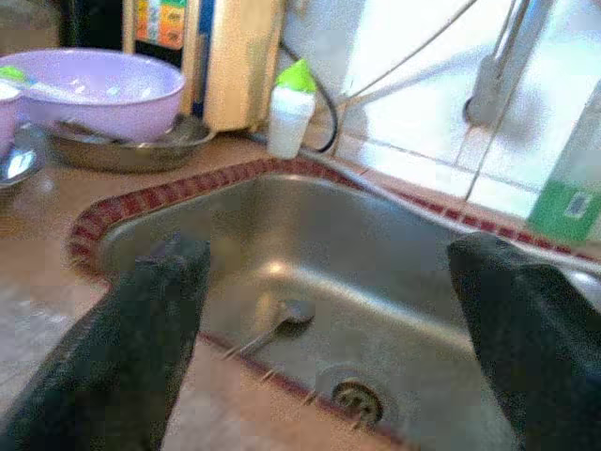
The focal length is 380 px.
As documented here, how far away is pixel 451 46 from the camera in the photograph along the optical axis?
0.46 meters

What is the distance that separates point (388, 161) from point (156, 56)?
1.044 feet

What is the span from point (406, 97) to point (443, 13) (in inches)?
4.04

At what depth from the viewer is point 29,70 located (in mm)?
325

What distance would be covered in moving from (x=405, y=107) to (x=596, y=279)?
288 mm

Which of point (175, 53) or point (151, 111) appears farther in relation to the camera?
point (175, 53)

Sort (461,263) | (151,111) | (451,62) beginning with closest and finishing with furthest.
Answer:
(461,263) → (151,111) → (451,62)

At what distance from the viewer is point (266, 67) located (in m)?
0.50

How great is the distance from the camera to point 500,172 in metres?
0.47

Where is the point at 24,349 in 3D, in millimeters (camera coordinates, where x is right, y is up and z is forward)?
(-104, -49, 140)

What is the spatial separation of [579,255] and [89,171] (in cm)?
48.4

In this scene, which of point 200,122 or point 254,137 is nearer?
point 200,122

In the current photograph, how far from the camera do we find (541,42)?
42.3 cm

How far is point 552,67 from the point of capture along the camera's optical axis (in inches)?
16.76

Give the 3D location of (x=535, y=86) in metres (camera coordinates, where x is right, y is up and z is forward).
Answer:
(0.271, 0.155, 0.436)

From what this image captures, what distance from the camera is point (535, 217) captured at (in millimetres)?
438

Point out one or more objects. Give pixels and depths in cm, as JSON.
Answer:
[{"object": "spoon", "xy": [273, 327], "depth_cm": 42.7}]

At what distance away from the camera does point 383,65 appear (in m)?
0.49
